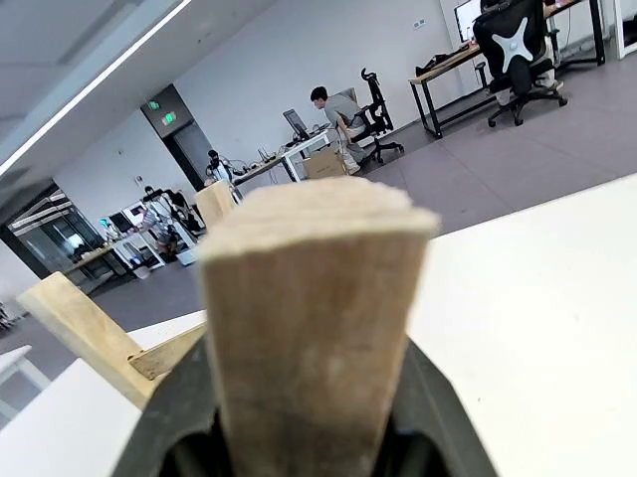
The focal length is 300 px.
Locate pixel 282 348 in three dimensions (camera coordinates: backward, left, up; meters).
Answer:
(-0.054, 0.006, -0.016)

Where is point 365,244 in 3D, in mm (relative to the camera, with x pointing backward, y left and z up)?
(-48, -8, 2)

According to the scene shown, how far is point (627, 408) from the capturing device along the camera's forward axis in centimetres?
18.4

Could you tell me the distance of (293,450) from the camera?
61 millimetres

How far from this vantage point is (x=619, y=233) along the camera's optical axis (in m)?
0.289

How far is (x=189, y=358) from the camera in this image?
70mm

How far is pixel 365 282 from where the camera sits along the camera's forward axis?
0.162ft

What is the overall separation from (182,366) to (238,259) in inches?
1.45

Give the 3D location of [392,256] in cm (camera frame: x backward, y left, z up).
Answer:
(-4.8, -1.2, 0.1)

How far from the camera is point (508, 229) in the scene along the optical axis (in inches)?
14.66

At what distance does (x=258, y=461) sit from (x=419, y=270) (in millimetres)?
51

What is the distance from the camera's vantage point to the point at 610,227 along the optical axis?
11.76 inches

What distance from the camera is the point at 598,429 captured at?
0.184m

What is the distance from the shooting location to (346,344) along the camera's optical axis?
54 mm
